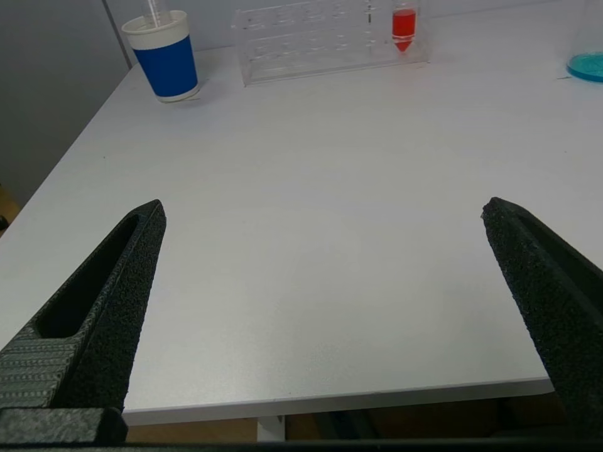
- Moving the blue-sleeved paper cup away from the photo's centre by pushing: which side is the pusher on, right or left?
- right
- Suppose the robot wants the blue-sleeved paper cup dead centre in its view. Should it rotate the camera right or left?
- left
